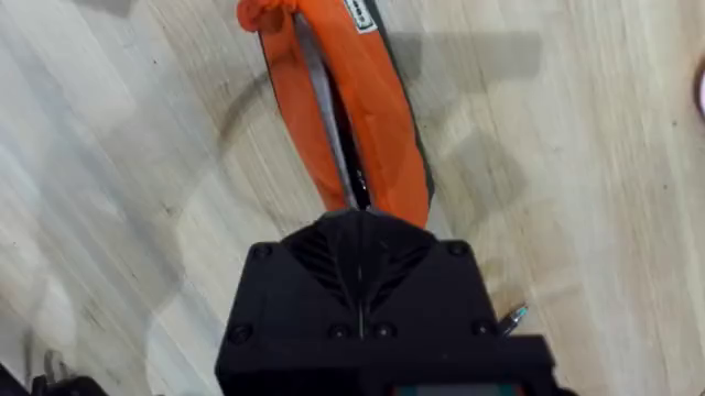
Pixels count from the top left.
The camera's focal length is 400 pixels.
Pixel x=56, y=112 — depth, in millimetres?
310

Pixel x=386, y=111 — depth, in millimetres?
225

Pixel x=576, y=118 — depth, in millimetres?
315

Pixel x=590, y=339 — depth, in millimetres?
388

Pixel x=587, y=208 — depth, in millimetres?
341

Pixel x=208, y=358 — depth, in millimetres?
392

